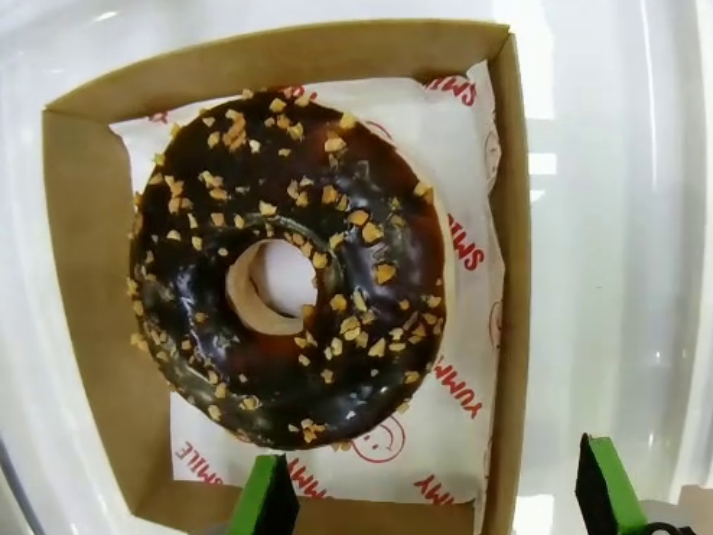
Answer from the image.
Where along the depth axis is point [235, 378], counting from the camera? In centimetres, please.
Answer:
12.7 centimetres, roughly.
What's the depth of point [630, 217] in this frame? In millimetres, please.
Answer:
The camera is 126 millimetres from point [630, 217].
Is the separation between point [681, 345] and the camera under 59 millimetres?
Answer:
no
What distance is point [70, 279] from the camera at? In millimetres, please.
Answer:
Its depth is about 142 millimetres.
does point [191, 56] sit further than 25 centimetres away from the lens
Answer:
no
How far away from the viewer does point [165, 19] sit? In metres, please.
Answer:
The depth is 0.147 metres.
